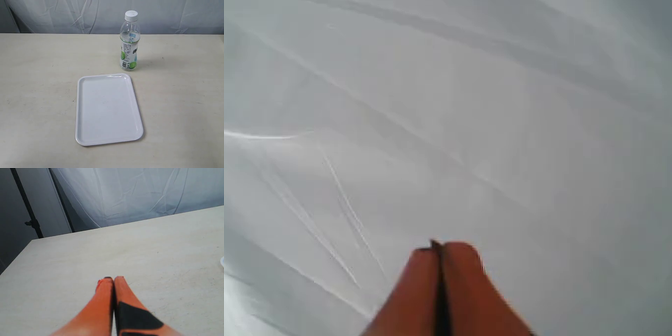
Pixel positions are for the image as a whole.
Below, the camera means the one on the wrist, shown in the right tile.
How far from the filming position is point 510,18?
2.367 ft

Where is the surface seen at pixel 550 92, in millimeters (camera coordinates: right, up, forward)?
(153, 113, 724)

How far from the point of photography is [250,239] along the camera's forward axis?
76.6 centimetres

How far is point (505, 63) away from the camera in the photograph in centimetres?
72.8

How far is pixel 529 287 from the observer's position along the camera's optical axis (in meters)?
0.73

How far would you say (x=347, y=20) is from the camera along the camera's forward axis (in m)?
0.74

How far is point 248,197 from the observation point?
76.5cm

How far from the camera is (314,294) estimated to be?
759mm

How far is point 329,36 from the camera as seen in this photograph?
74.9cm

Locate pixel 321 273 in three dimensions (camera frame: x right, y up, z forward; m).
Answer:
(-0.195, -0.162, 0.758)

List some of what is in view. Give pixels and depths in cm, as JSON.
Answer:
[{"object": "creased white sheet", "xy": [422, 83], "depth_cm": 73.9}]

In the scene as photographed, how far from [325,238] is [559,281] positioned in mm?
358

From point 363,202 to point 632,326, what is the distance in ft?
1.43

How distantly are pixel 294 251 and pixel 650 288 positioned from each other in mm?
533

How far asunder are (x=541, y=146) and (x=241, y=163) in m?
0.47
